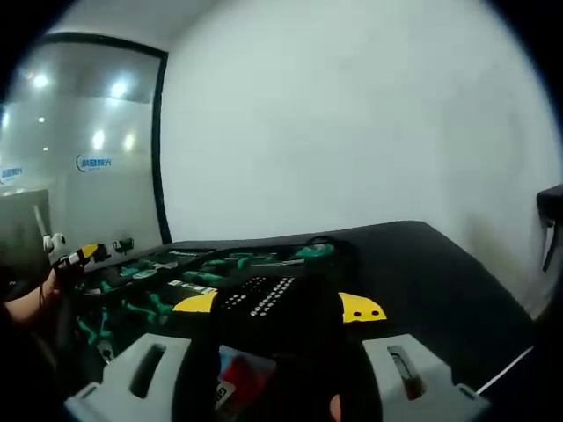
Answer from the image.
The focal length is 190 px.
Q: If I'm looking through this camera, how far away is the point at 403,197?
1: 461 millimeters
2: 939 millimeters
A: 1
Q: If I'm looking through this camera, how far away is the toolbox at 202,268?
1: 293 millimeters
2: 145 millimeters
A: 1
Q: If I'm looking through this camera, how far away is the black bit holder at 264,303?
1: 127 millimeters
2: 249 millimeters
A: 1
